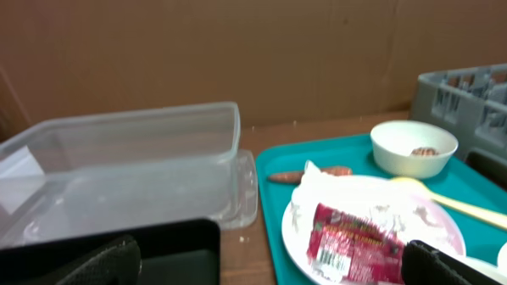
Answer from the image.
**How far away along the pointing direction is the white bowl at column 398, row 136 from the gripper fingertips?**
0.357 m

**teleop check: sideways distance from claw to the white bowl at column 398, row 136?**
right 0.212 m

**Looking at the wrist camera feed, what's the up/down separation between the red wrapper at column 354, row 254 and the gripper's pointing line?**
down 0.124 m

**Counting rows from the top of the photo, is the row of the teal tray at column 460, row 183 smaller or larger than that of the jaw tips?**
smaller

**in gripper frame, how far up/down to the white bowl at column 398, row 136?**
down 0.104 m

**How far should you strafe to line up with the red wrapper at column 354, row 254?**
right 0.078 m

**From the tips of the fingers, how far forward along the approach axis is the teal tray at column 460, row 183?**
0.260 m

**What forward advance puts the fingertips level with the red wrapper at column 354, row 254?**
0.118 m

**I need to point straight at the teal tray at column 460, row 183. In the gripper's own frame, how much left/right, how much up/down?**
right 0.268 m; down 0.136 m

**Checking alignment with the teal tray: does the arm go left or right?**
right

